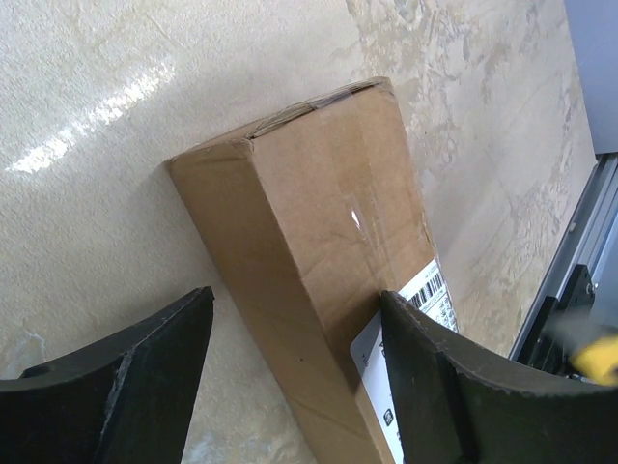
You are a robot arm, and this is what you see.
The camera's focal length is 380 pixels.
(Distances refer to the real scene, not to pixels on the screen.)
How far off is point 157,34 from point 516,193? A rough figure will do. Tell me briefly.
Roughly 34 cm in a straight line.

What's the camera depth reading for point 83,379? A rough figure will do. Answer in a sentence.
The camera is 7 cm from point 83,379.

How far apart are point 126,333 and point 519,352 in real space, point to point? A rough figure will do. Tell me briefly.
approx 41 cm

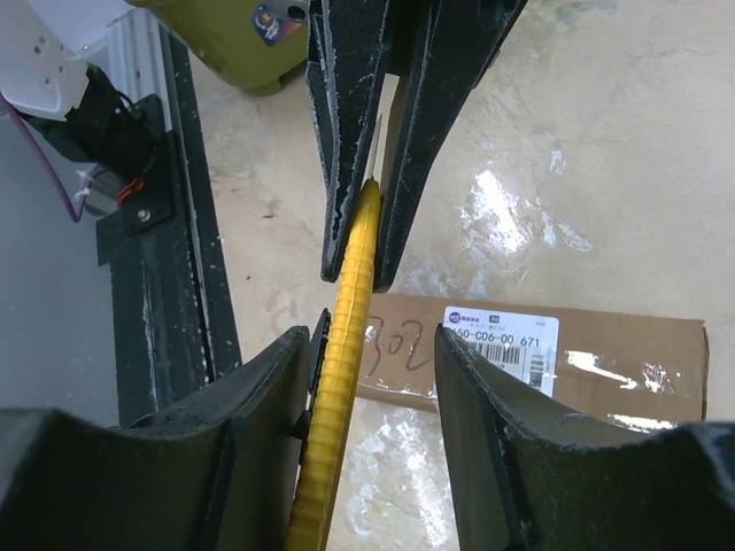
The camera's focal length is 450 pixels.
How far off is point 571,170 from point 465,241? A rough figure will do. Tell me briefly.
Roughly 11 cm in a straight line.

What's the camera depth reading for point 611,266? A rough figure will do. Answer in a sentence.
The camera is 36 cm from point 611,266.

How far apart are point 291,239 and point 99,94 in real space, point to point? A rough figure will do. Tell me briefly.
approx 25 cm

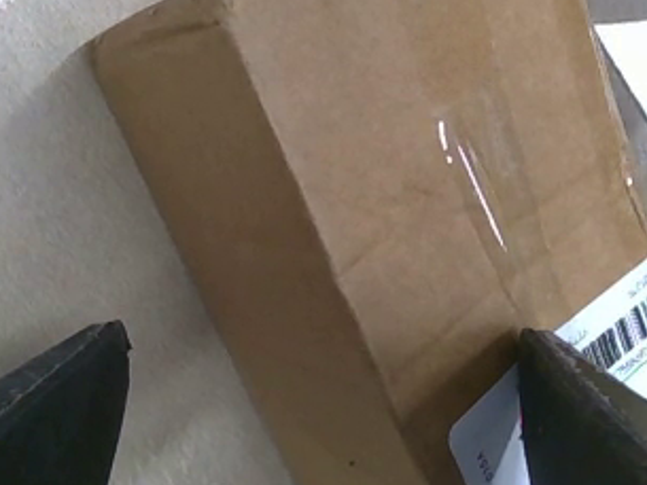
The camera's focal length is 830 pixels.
How far off is point 166,373 from point 525,284? A rough figure will do. Tell me briefly.
Roughly 8 cm in a straight line.

What's the camera depth reading for point 228,151? A rough figure will do. Answer in a sentence.
The camera is 14 cm from point 228,151.

How far apart are point 49,358 and point 228,151 in real space, point to point? A rough figure will do. Tell me briefly.
approx 4 cm

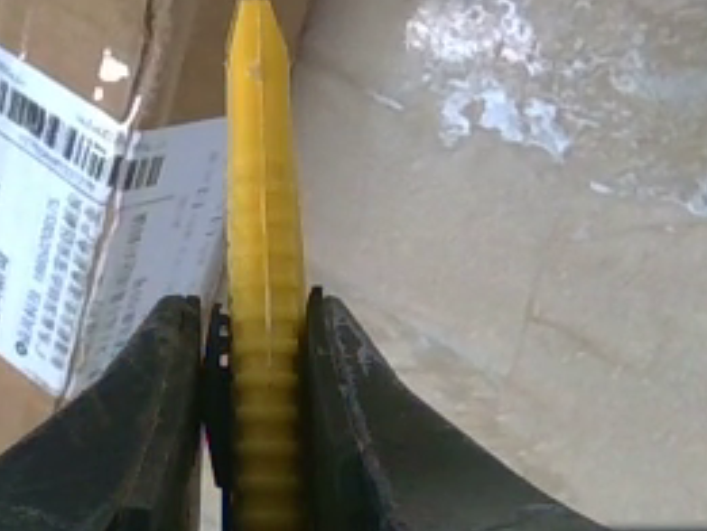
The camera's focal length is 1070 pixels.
How far off is point 266,256 from point 670,369? A rough figure will do. Tell me briefly.
Roughly 14 cm in a straight line.

What's the camera depth reading for point 266,256? A rough figure will do. Answer in a sentence.
The camera is 13 cm from point 266,256.

How far apart are point 594,326 and point 575,101 in real space, point to point? A rough figure will do. Tell me briefly.
approx 5 cm

